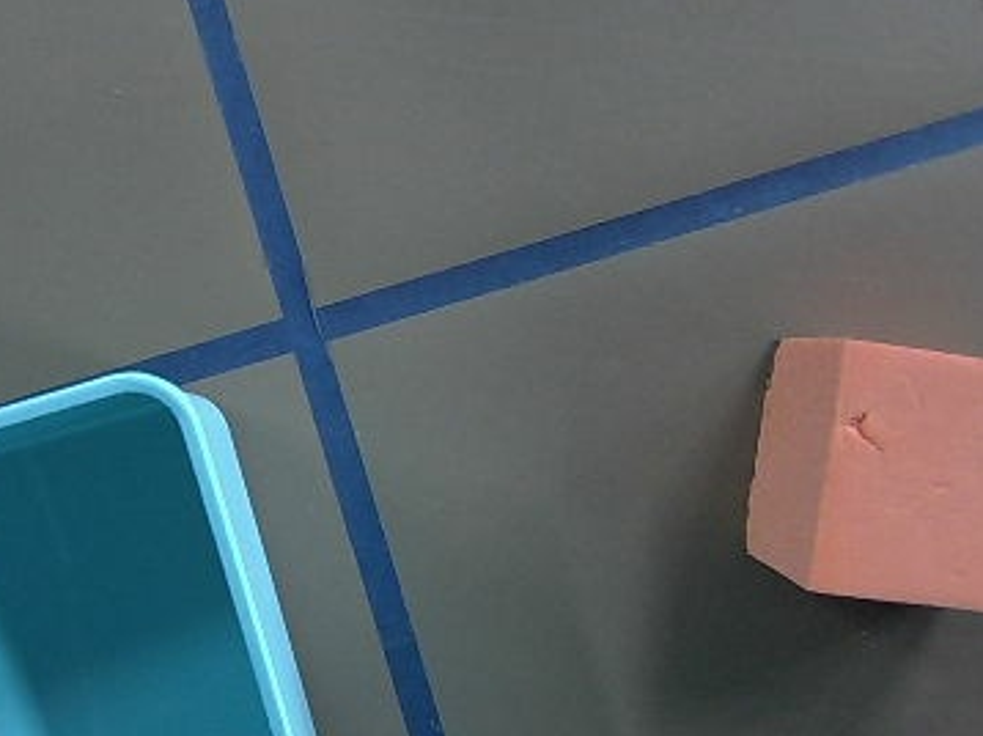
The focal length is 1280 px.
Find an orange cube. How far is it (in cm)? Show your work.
Location: (926, 473)
Edge pixels: (905, 603), (941, 353)
Apparent size = sqrt((941 - 905)^2 + (603 - 353)^2) = 253 px
Real size: about 6.0 cm
Depth = focal length * real size / apparent size = 1280 * 6.0 / 253 = 30.4 cm
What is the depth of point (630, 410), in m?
0.36
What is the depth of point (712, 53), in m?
0.36
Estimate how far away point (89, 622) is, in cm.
36.6
